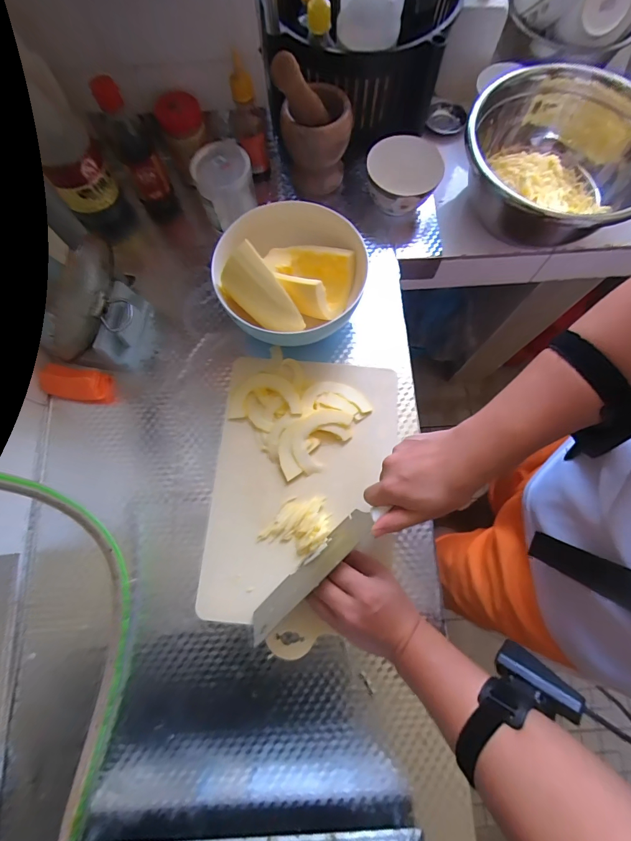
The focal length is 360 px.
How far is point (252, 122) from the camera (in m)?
0.525
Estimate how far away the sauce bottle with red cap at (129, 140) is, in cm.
54.0
